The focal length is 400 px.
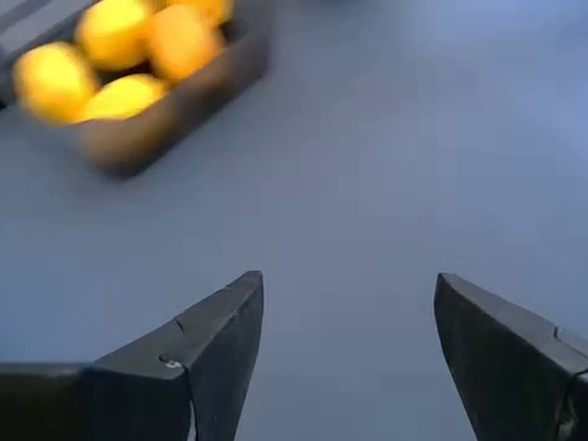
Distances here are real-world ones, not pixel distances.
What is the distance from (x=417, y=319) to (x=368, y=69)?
21.2 cm

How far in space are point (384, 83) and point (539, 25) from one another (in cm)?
17.1

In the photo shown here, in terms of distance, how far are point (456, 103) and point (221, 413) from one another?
32.5 centimetres

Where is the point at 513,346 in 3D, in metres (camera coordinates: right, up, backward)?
(0.039, -0.022, -0.069)

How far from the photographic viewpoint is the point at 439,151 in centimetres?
31.2

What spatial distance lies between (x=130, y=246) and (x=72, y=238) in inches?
1.65

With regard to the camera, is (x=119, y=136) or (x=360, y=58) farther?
(x=360, y=58)

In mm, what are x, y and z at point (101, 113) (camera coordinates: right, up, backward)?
(-125, 69, -259)

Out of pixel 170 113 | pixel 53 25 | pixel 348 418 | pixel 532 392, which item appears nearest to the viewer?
pixel 532 392

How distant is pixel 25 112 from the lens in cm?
31.6

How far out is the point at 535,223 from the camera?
291 millimetres

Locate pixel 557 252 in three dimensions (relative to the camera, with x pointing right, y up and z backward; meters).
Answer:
(0.193, -0.024, -0.283)

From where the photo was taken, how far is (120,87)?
26.5 cm

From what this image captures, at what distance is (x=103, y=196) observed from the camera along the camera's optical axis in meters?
0.29

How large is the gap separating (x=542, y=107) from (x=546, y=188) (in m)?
0.08

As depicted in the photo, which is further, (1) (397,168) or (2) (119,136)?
(1) (397,168)

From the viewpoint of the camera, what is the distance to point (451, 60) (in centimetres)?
34.7

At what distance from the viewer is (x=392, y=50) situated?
34.9 cm

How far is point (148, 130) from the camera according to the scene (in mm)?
273

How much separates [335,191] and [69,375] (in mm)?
268

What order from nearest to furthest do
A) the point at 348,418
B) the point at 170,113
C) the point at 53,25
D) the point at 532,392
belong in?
1. the point at 532,392
2. the point at 348,418
3. the point at 170,113
4. the point at 53,25

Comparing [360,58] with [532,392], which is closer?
[532,392]

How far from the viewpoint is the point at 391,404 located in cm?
24.6
